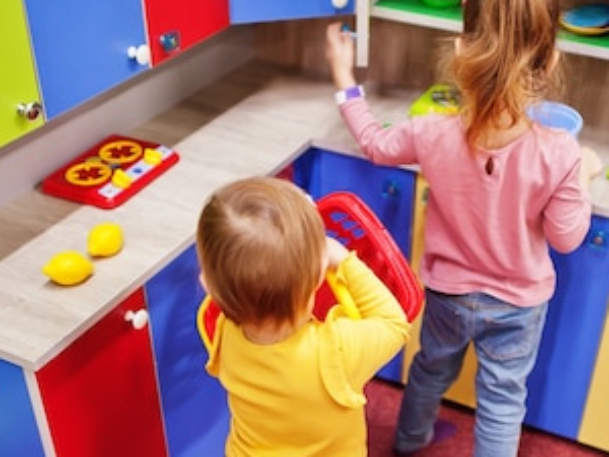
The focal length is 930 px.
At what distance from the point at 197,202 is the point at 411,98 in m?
0.71

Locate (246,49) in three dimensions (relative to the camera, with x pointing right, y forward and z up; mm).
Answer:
(-157, 2628, 492)

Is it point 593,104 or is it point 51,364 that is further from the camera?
point 593,104

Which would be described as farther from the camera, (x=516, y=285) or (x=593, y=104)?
(x=593, y=104)

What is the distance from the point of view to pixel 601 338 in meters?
2.11

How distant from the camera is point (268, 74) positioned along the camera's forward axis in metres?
2.57

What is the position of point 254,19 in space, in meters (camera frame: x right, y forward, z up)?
(-0.11, 2.18, 0.48)

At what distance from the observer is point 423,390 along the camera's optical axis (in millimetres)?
2145

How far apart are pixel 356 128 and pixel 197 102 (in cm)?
63

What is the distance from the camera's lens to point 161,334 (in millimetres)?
1861

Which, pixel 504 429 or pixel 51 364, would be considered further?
pixel 504 429

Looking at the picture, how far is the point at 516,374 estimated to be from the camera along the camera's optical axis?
1.98 m

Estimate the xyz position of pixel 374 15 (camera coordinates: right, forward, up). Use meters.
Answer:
(0.16, 2.17, 0.49)

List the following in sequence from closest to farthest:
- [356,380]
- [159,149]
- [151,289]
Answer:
[356,380] → [151,289] → [159,149]

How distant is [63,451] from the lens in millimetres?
1680

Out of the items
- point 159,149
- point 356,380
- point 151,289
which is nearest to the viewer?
point 356,380

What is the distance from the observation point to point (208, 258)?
1351 millimetres

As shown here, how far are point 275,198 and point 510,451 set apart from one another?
101 cm

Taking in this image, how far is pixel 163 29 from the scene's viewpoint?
1991 mm

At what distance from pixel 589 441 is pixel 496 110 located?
1040mm

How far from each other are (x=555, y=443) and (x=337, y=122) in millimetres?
985

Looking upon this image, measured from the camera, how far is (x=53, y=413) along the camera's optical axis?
1.63 m

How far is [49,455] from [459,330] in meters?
0.85
